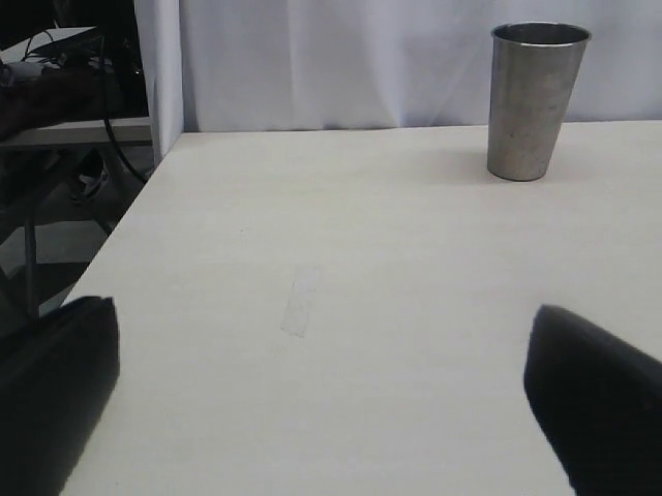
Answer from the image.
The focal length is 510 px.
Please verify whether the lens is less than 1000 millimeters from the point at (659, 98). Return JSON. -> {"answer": true}
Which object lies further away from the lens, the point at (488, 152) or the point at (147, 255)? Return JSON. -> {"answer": "point at (488, 152)"}
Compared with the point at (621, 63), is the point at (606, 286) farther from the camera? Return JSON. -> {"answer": false}
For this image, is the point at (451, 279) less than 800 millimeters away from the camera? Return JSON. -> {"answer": true}
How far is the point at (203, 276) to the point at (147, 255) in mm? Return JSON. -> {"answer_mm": 67}
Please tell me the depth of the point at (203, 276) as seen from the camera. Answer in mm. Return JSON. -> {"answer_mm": 440}
